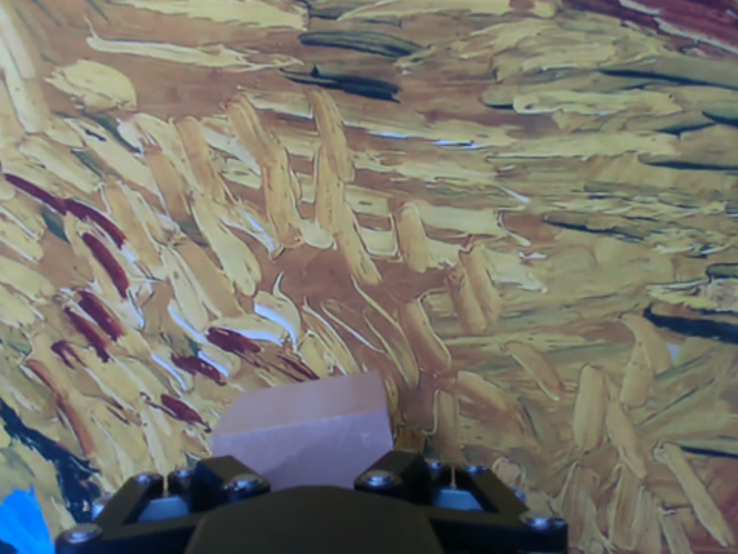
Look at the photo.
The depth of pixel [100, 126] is 308 millimetres.
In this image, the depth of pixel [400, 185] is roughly 318 millimetres.
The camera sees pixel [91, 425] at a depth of 316 millimetres.
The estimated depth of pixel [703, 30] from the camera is 321 millimetres.
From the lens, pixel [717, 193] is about 327 millimetres away.
